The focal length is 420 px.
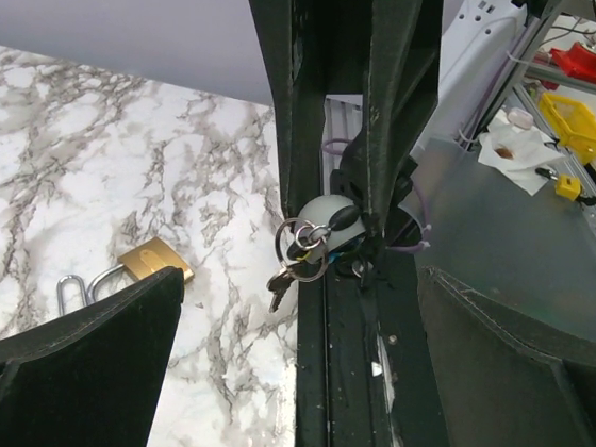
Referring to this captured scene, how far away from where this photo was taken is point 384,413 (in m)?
0.420

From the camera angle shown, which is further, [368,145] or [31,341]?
[368,145]

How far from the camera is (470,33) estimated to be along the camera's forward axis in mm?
429

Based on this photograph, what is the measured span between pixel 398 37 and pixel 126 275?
410 mm

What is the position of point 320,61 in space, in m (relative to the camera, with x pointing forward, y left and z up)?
(0.180, -0.010, 0.070)

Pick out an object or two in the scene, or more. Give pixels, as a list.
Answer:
- key (279, 285)
- brass padlock (155, 260)

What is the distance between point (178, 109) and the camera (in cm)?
67.6

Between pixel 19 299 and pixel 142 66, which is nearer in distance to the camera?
pixel 19 299

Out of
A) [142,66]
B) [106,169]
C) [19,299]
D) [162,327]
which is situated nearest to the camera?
[162,327]

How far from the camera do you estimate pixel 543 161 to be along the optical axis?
78.5 centimetres

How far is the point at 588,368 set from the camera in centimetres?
5.9

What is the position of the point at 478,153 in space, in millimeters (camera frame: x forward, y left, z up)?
(802, -355, 137)

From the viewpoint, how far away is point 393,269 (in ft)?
1.808

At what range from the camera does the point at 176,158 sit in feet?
1.967

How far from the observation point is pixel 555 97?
271.2 centimetres

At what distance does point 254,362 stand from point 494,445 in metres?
0.364

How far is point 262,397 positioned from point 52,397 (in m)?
0.353

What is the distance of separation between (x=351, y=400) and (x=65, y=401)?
0.383 metres
